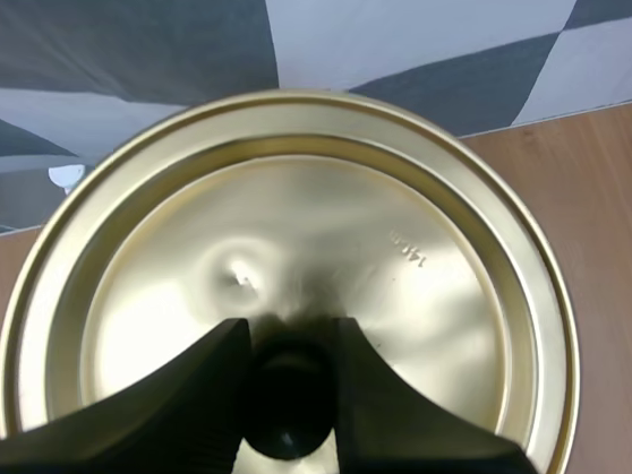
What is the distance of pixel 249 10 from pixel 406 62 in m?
0.086

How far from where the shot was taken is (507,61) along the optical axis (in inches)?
9.32

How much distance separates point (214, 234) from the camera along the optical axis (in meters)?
0.149

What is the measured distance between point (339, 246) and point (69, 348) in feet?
0.301

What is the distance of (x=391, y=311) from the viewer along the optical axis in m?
0.147

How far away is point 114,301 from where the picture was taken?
148mm

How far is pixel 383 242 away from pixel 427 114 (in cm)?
14.3

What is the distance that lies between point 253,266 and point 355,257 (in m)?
0.034

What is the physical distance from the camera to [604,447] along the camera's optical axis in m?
0.275

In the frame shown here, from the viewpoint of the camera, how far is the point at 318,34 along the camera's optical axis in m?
0.182

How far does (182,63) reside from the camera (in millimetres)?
183

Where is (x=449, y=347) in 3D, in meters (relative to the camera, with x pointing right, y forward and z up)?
(0.044, 0.146, -0.037)

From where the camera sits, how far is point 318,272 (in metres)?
0.148

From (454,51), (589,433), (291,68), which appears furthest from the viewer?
(589,433)

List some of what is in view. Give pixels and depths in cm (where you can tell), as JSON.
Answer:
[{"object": "dark knob", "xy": [290, 411]}, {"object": "lid", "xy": [309, 235], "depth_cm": 14.9}]

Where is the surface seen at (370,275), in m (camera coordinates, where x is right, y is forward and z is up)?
(0.019, 0.148, -0.013)

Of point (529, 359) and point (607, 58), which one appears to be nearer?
point (529, 359)

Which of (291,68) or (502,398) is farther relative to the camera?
(291,68)
